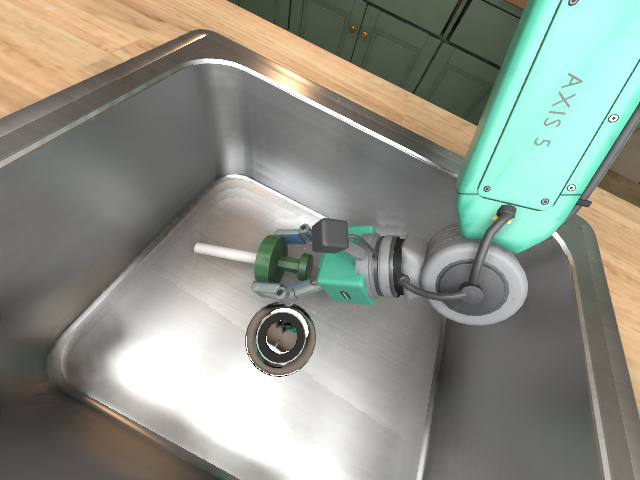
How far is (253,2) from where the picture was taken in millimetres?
1234

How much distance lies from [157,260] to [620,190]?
357.2 cm

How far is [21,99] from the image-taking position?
0.20 metres

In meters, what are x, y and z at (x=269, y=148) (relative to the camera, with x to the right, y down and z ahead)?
(-0.075, -0.135, 0.354)

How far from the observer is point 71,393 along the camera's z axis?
24.4cm

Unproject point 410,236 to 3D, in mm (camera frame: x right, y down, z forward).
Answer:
(90, -3, 237)

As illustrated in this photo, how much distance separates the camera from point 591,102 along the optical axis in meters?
0.13

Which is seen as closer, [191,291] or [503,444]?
[503,444]

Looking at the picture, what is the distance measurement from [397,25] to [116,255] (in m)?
1.39

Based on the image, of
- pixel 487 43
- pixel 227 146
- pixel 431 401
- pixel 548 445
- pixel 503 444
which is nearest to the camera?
pixel 548 445

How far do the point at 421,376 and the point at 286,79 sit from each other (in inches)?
16.64

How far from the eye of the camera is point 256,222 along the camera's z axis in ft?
1.26

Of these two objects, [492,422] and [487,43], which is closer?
[492,422]

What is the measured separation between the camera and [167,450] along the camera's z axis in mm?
238

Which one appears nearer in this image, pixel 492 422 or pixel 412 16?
pixel 492 422

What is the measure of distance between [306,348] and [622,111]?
1.094ft

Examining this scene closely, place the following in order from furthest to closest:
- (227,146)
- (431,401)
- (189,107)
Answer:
(227,146) → (431,401) → (189,107)

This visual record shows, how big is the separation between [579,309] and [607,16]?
0.23 meters

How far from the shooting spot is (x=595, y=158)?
0.14 m

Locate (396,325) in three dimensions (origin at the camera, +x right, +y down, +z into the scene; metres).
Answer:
(0.114, 0.127, 0.355)

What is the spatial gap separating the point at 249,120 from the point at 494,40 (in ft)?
4.05

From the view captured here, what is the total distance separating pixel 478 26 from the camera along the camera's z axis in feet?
3.19

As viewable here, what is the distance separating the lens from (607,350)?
0.674ft
